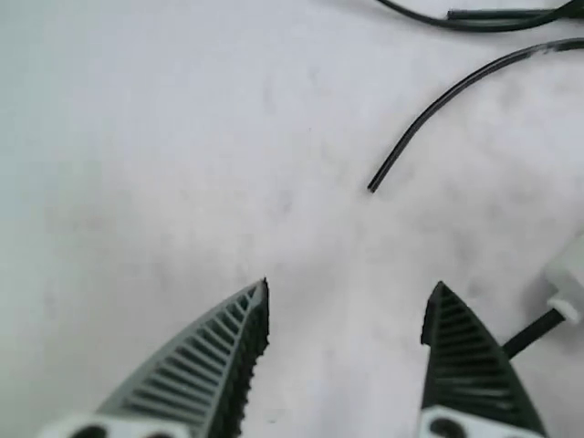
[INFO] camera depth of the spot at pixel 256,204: 16.5 cm.
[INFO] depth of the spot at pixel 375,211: 15.7 cm.
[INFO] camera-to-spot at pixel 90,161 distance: 17.9 cm.
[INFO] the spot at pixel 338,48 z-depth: 16.7 cm.
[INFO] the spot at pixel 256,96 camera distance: 17.0 cm.
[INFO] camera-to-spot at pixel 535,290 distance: 14.6 cm.
